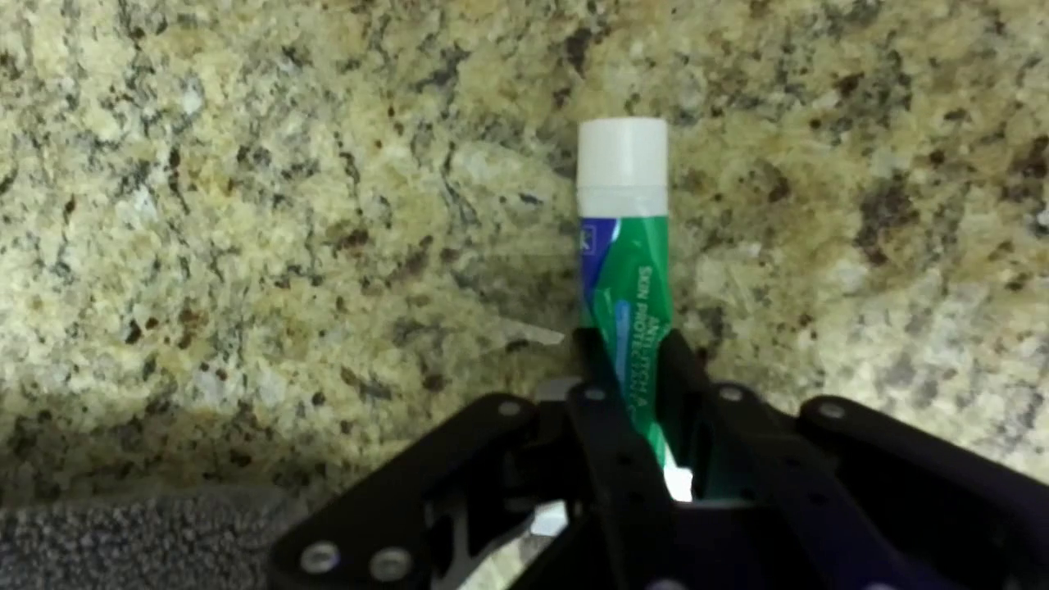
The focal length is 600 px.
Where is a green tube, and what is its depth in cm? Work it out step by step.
Pixel: (647, 270)
Opposite edges: (582, 295), (670, 293)
Size in the image = sqrt((670 - 582)^2 + (295 - 293)^2) = 88 px
True size ≈ 2.3 cm
Depth = focal length * true size / size in the image = 600 * 2.3 / 88 = 15.7 cm
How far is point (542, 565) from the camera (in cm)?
8.5
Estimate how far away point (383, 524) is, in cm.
8.8
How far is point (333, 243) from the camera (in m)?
0.187
